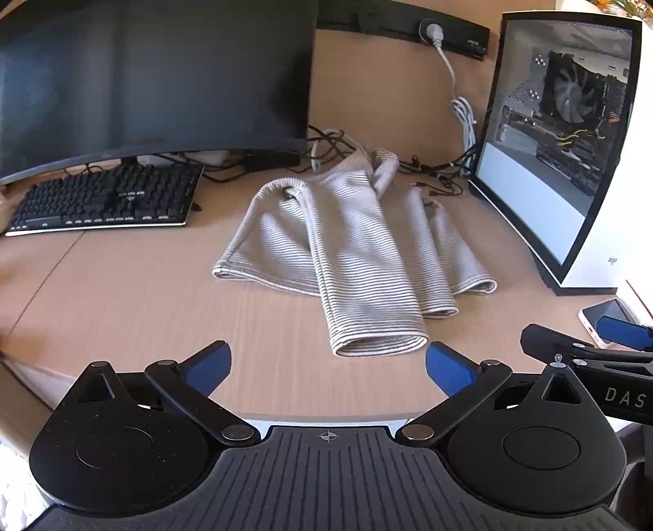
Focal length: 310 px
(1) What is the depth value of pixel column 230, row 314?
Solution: 11.4 inches
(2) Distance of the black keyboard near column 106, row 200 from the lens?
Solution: 15.3 inches
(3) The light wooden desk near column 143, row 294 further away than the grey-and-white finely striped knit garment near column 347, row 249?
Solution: No
